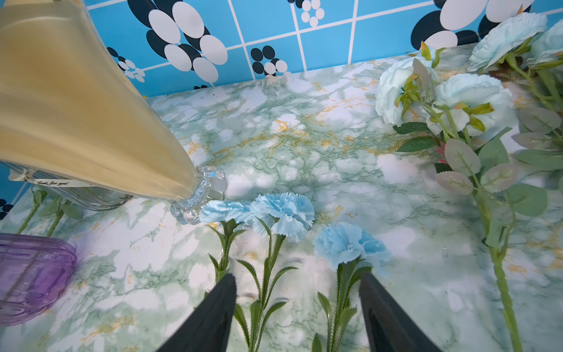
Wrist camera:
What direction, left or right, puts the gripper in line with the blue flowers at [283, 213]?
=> Left.
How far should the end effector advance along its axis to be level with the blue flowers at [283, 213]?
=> 0.101 m.
